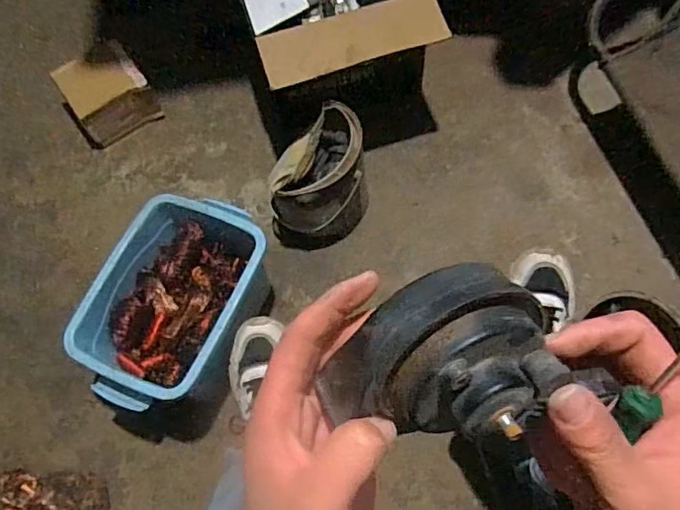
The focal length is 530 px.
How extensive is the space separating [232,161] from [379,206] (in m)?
0.28

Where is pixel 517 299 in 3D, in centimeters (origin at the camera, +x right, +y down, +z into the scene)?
(7.1, 1.8, 20.8)

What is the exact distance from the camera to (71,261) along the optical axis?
0.92 metres

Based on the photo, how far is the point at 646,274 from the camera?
0.82 m

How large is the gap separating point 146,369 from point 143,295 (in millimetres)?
111

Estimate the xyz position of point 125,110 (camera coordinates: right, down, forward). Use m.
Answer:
(-0.387, -0.256, 0.996)

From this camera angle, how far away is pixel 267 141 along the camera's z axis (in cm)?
98.4

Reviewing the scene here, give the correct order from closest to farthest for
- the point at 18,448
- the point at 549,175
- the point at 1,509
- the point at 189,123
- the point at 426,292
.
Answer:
the point at 426,292, the point at 1,509, the point at 18,448, the point at 549,175, the point at 189,123

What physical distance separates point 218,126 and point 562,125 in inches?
24.12

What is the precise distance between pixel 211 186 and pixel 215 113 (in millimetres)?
155

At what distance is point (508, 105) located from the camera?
982mm

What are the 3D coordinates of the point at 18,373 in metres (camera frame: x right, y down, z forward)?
(-0.517, 0.194, 0.849)

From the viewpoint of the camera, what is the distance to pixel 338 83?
0.91 meters

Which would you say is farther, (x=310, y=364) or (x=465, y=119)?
(x=465, y=119)

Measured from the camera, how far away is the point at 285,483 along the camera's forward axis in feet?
0.68

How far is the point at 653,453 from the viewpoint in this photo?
21.4cm

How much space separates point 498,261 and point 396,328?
69.0 centimetres

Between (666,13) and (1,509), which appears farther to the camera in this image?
(666,13)

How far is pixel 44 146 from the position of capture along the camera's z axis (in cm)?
102.4

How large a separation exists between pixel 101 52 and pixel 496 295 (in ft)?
3.20

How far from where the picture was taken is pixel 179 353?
723 mm

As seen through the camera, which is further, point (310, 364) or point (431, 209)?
point (431, 209)

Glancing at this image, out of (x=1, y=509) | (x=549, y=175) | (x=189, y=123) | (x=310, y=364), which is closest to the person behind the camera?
(x=310, y=364)
